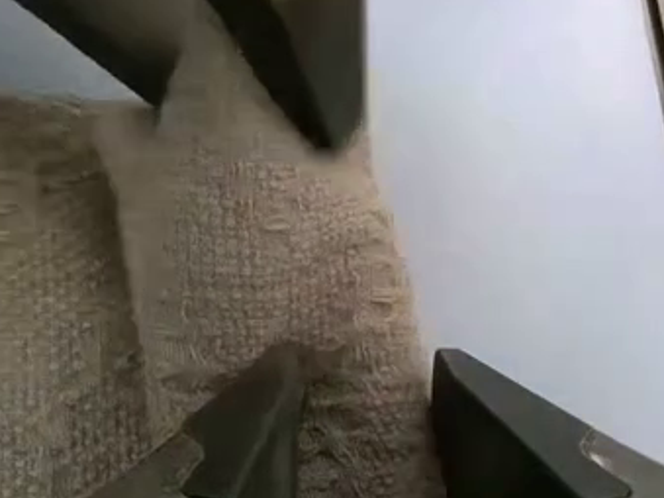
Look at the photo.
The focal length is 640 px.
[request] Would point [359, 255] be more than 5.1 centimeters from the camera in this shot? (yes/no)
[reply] yes
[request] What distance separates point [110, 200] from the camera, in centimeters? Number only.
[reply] 11.9
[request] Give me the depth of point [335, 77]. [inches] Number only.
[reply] 4.3
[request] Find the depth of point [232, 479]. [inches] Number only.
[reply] 2.5
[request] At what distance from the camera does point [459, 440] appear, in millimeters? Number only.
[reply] 90
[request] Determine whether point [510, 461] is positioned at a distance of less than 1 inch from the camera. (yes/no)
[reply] no
